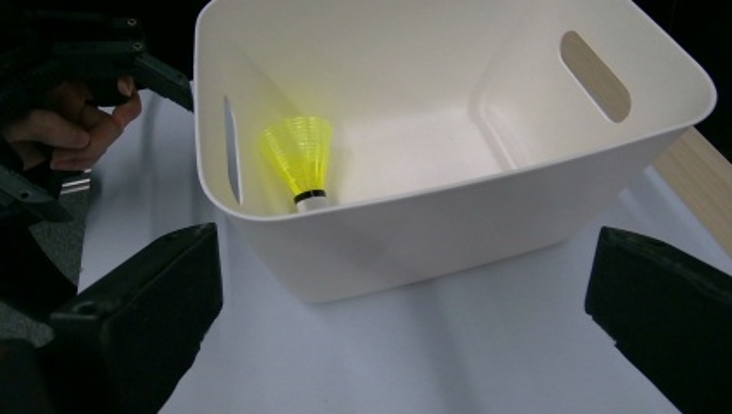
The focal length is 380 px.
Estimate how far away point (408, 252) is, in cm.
21.5
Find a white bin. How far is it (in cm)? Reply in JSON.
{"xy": [448, 233], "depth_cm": 20.5}
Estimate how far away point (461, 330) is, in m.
0.271
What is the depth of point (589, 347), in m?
0.263
